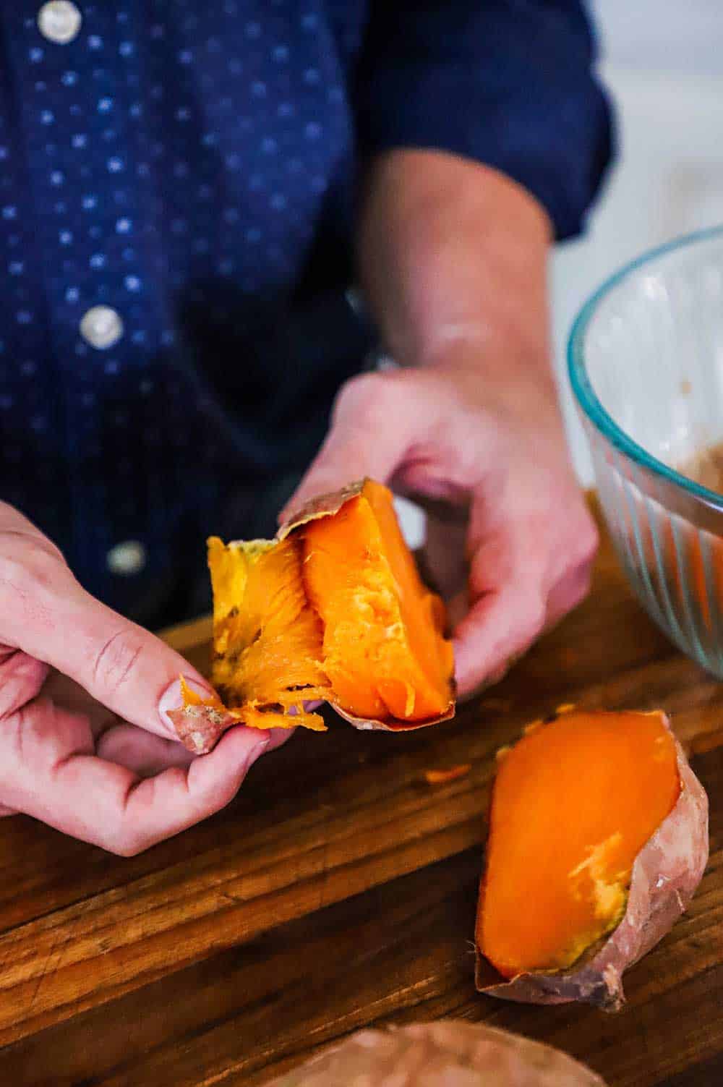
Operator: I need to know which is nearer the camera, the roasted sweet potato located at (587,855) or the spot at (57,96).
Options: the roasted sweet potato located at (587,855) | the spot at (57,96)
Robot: the roasted sweet potato located at (587,855)
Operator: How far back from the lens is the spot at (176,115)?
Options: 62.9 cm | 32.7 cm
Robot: 62.9 cm
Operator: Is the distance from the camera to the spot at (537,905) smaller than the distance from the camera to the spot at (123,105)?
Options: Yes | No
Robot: Yes
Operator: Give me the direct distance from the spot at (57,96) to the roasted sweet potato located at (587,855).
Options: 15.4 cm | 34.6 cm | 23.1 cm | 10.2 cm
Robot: 34.6 cm
